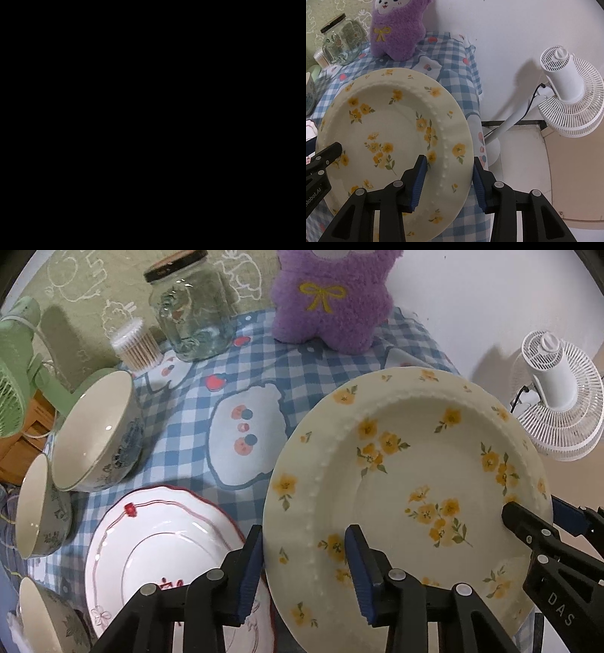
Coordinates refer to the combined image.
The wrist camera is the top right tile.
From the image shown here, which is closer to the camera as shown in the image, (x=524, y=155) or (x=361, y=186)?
(x=361, y=186)

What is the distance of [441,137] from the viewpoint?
113 millimetres

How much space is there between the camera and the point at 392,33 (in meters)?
0.178

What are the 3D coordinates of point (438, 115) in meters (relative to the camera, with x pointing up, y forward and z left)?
(0.005, 0.119, 0.015)

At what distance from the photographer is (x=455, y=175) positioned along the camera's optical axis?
9.9cm

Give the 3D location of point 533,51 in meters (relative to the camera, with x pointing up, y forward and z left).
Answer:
(0.253, 0.357, -0.285)

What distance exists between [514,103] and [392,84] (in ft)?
2.300

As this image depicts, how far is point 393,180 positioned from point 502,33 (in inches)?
17.04

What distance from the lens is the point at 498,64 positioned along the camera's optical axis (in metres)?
0.427

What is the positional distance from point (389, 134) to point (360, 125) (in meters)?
0.047

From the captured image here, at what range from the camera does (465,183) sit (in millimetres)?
96

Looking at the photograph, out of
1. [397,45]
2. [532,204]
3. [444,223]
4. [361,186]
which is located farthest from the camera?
[397,45]

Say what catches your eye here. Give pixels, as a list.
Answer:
- white fan (570, 95)

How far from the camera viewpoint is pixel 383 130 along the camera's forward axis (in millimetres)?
138

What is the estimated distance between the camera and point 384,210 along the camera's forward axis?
0.048 meters

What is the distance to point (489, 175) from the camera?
3.46 inches

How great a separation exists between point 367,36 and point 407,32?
19.6cm
